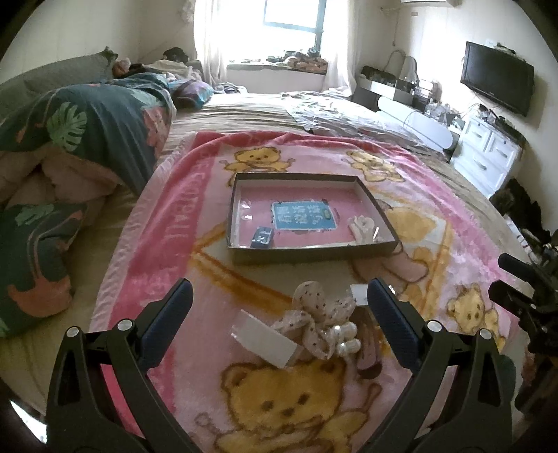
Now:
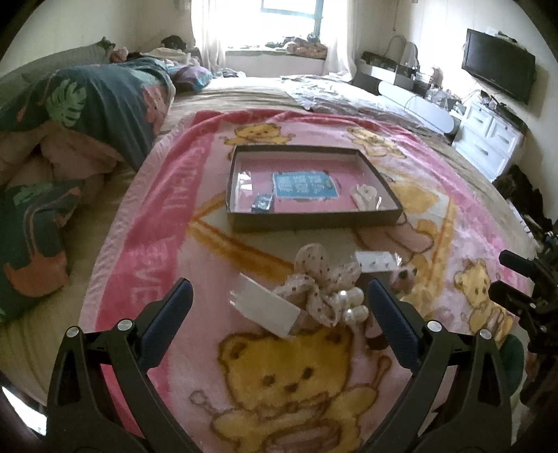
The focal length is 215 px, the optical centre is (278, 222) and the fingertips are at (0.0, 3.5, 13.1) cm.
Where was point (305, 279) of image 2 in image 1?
[301, 315]
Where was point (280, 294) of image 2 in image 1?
[278, 330]
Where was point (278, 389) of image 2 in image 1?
[275, 413]
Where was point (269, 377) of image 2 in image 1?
[268, 402]
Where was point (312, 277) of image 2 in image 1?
[309, 313]
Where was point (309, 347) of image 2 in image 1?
[305, 376]
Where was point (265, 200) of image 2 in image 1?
[265, 235]
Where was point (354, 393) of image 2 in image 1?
[345, 416]
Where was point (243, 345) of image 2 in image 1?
[244, 374]
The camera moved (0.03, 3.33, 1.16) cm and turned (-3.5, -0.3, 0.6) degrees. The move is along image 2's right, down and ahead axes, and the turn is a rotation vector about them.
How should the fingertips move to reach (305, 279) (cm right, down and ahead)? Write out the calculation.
Match in image 1: (301, 315)
Lens distortion: too large to triangulate
Depth by eye ≈ 23.9 cm
Right of the camera ≈ 3.0 cm
Down from the camera ≈ 6.6 cm
Offset = (right, down, depth) − fingertips = (3.0, 6.6, 23.9) − (0.0, 3.5, 13.1) = (3.0, 3.1, 10.8) cm
Would closing now pinch that exact spot? no
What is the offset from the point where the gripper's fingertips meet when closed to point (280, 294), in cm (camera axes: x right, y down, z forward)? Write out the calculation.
Match in image 1: (278, 330)
Lens distortion: too large to triangulate
Depth by eye ≈ 23.0 cm
Right of the camera ≈ 0.2 cm
Down from the camera ≈ 8.1 cm
Offset = (right, down, depth) − fingertips = (0.2, 8.1, 23.0) − (0.0, 3.5, 13.1) = (0.2, 4.6, 9.9) cm
Would closing now pinch that exact spot? no
